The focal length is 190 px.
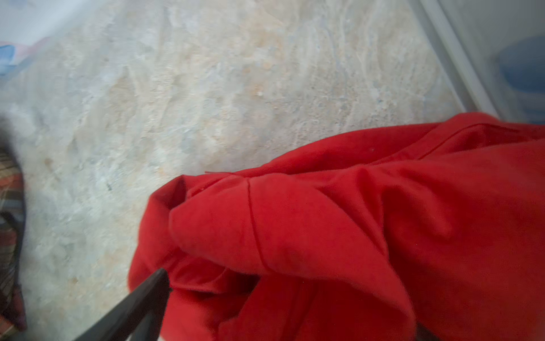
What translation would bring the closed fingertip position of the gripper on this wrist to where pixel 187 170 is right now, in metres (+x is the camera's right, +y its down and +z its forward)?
(-0.068, -0.050, 0.090)

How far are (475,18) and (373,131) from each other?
111 millimetres

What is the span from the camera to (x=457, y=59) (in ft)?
0.485

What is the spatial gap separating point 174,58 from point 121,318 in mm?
194

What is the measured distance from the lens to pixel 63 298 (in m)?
0.211

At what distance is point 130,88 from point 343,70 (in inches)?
7.96

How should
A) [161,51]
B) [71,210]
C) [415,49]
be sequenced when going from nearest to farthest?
[415,49] < [161,51] < [71,210]

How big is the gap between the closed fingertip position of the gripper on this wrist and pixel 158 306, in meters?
0.045

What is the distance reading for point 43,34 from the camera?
0.215m

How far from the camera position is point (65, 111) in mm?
206

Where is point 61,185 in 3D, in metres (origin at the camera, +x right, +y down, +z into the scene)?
(-0.217, 0.016, 0.209)

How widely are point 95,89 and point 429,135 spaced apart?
0.307 m

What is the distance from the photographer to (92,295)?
205 millimetres

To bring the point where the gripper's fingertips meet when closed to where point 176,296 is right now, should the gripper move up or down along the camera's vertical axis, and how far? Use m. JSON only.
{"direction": "down", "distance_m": 0.023}

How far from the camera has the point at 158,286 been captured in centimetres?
8.4

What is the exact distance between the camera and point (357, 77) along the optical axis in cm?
15.7

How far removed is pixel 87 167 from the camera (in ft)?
0.666

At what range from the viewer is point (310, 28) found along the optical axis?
16.3 centimetres

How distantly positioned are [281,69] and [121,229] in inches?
8.51

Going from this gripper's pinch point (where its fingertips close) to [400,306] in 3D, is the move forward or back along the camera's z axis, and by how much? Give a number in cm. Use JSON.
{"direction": "back", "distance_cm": 2.8}

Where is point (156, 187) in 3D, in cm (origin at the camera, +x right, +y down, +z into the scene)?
(-10.2, 1.6, 19.0)

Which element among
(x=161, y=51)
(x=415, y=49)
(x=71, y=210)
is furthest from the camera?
(x=71, y=210)

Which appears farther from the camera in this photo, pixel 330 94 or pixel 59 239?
pixel 59 239

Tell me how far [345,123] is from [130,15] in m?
0.231

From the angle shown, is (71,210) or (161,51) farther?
(71,210)

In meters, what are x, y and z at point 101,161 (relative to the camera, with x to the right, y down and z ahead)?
(-0.165, -0.008, 0.200)

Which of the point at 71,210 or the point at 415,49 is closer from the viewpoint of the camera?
the point at 415,49
